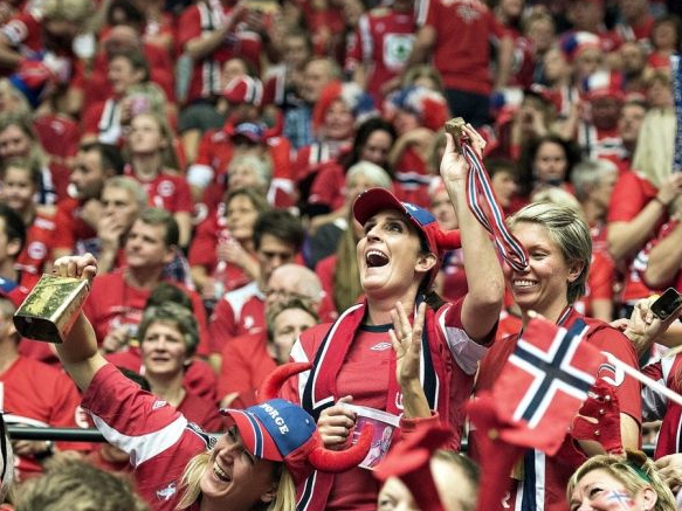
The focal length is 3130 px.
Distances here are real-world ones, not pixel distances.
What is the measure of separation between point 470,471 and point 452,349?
1810mm

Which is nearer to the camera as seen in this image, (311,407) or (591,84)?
(311,407)

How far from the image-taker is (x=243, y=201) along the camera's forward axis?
18982 millimetres

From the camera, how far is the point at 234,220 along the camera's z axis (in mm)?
18890

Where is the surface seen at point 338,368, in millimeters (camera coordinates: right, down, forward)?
(-7, 363, 10035)

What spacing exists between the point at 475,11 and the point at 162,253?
36.6ft

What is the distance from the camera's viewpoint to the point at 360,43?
2950cm

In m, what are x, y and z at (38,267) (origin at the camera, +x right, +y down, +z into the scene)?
(-1.90, 0.07, 19.77)

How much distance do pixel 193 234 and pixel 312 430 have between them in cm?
1172

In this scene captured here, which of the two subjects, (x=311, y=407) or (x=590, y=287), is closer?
(x=311, y=407)

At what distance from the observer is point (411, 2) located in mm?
29458

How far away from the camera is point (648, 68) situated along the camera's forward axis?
2427 centimetres

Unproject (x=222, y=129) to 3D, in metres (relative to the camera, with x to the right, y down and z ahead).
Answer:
(-0.95, -1.02, 25.38)

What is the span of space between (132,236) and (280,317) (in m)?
2.27

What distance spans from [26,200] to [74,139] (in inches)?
223

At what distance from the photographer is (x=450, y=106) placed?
2677cm

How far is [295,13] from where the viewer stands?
3096cm

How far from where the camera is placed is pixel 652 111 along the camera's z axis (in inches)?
765

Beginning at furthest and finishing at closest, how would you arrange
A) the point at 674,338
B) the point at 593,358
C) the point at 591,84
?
the point at 591,84 → the point at 674,338 → the point at 593,358

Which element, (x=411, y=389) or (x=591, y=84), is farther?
(x=591, y=84)

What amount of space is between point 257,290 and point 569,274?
25.1 feet

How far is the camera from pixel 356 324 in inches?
402

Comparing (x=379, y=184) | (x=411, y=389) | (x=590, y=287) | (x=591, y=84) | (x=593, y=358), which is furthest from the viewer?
(x=591, y=84)
